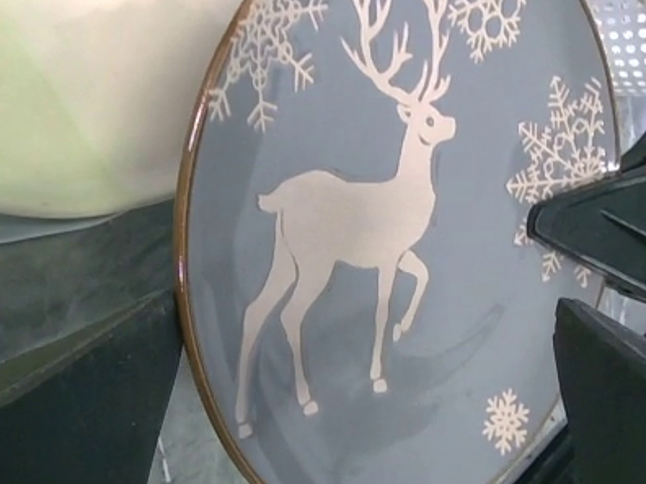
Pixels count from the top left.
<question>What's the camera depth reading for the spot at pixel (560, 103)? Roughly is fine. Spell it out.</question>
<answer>twenty-five centimetres</answer>
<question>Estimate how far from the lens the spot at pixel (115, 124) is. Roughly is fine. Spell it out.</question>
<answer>nineteen centimetres</answer>
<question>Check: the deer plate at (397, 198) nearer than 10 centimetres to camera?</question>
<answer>nope</answer>
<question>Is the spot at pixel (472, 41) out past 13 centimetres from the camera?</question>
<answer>yep</answer>
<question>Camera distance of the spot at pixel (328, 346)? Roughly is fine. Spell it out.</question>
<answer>twenty centimetres</answer>
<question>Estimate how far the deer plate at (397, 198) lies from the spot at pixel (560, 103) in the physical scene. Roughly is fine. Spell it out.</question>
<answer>nine centimetres</answer>
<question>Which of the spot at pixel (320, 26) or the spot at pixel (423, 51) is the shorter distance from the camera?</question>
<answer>the spot at pixel (320, 26)</answer>
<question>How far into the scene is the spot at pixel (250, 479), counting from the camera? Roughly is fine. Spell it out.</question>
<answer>seventeen centimetres</answer>
